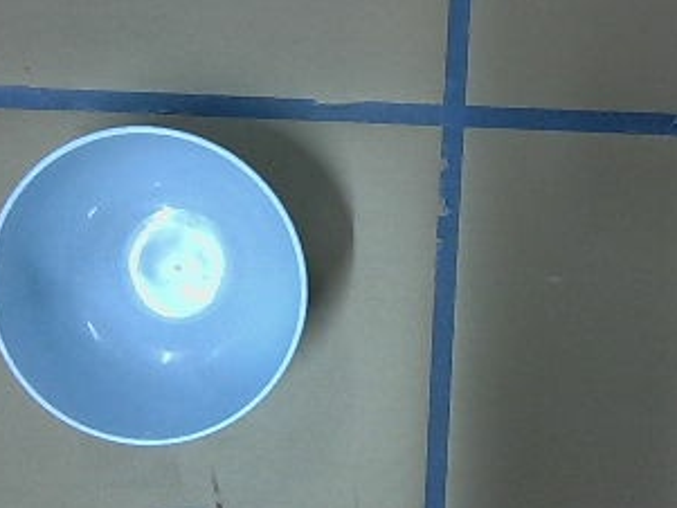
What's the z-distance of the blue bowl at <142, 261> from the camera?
48.8cm, roughly.
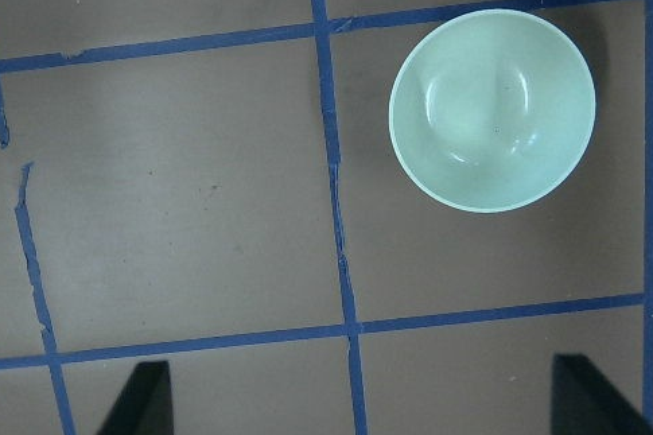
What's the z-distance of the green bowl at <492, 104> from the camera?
45.9cm, roughly.
